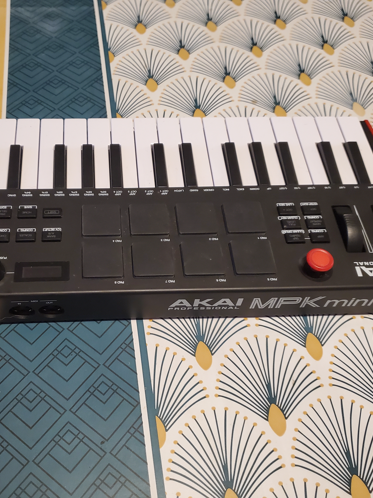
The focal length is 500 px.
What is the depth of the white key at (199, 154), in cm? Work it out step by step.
Endpoints: (189, 117), (202, 186)
Real span: about 5.9 cm
Span in pixels = sqrt((202 - 189)^2 + (186 - 117)^2) = 70 px
Distance = focal length * real span / span in pixels = 500 * 5.9 / 70 = 42.1 cm
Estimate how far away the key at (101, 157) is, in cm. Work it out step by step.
Endpoints: (99, 118), (99, 188)
Real span: about 5.9 cm
Span in pixels = 188 - 118 = 70 px
Distance = focal length * real span / span in pixels = 500 * 5.9 / 70 = 42.1 cm
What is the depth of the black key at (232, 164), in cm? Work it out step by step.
Endpoints: (227, 142), (236, 185)
Real span: about 3.6 cm
Span in pixels = sqrt((236 - 227)^2 + (185 - 142)^2) = 44 px
Distance = focal length * real span / span in pixels = 500 * 3.6 / 44 = 40.9 cm
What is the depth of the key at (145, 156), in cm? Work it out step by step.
Endpoints: (145, 118), (150, 187)
Real span: about 5.9 cm
Span in pixels = sqrt((150 - 145)^2 + (187 - 118)^2) = 69 px
Distance = focal length * real span / span in pixels = 500 * 5.9 / 69 = 42.8 cm
